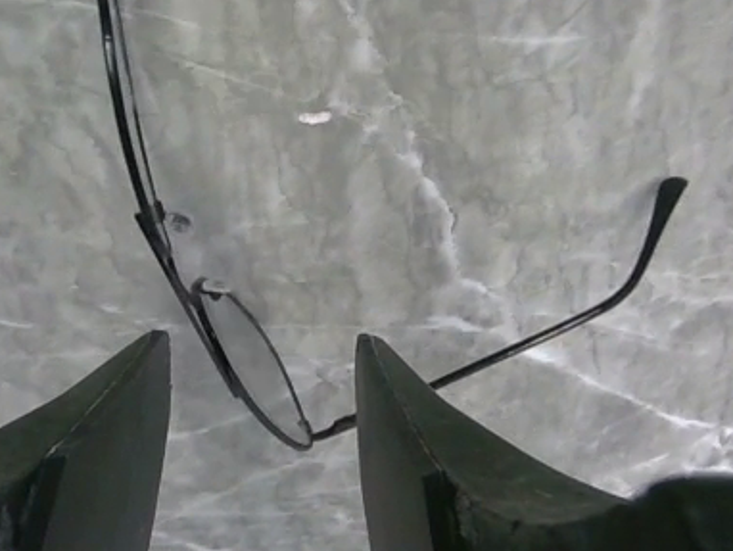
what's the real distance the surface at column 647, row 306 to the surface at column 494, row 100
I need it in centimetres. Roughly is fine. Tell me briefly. Around 11 cm, point to point.
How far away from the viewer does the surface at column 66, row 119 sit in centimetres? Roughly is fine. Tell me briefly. Its depth is about 18 cm.
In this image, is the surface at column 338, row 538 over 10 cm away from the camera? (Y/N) Y
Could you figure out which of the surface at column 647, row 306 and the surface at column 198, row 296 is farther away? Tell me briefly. The more distant is the surface at column 647, row 306.
